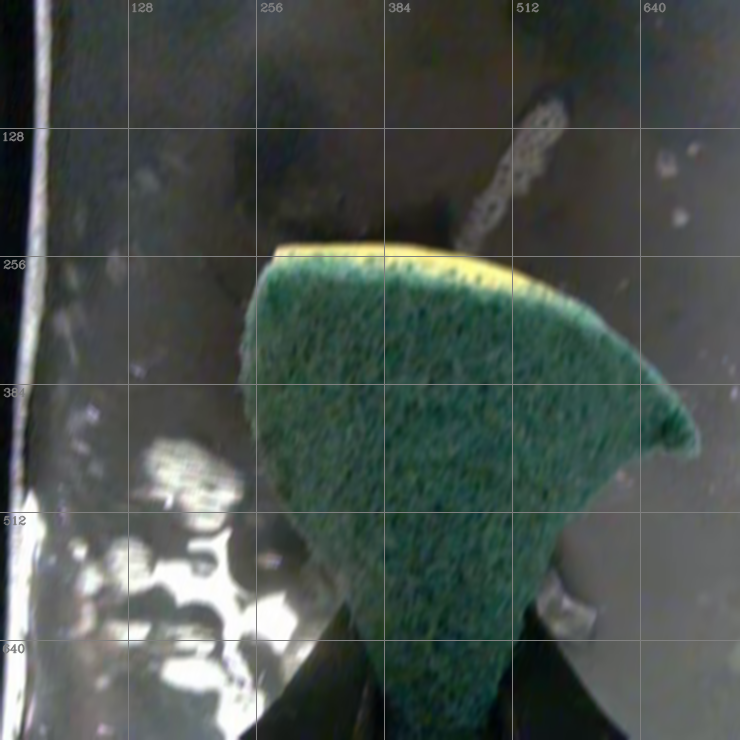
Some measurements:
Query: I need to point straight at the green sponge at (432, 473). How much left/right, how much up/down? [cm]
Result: 0.1 centimetres right; 3.3 centimetres up
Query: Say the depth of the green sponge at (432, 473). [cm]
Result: ~6.8 centimetres
